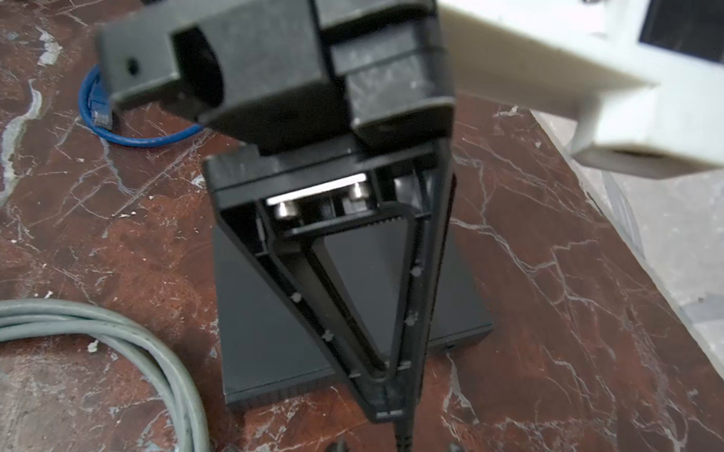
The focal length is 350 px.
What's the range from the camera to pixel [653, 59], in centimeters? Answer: ~7.8 cm
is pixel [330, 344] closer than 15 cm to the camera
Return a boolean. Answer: true
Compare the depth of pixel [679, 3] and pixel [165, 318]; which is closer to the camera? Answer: pixel [679, 3]
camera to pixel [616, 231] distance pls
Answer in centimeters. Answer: ~31.8 cm
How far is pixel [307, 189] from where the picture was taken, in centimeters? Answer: ~9.0 cm
